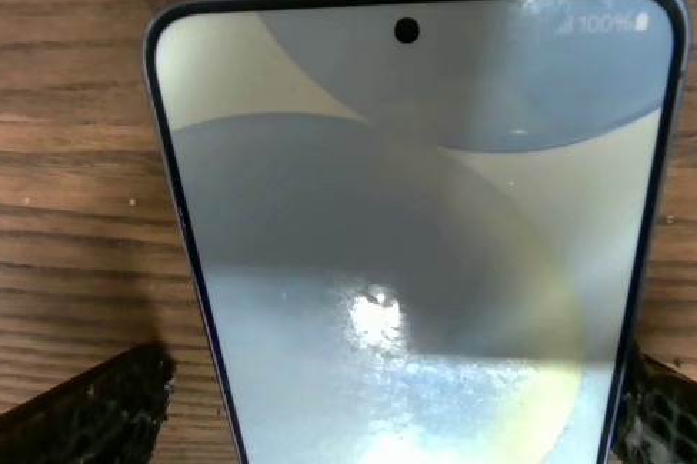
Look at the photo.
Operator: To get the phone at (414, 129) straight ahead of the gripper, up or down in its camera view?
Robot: Up
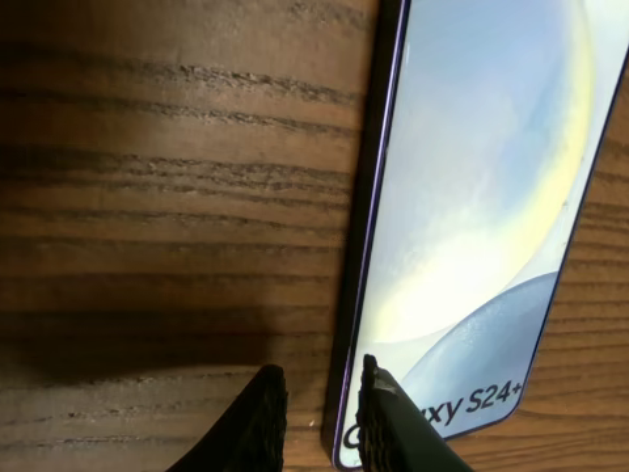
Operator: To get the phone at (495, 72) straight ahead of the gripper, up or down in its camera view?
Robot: Up
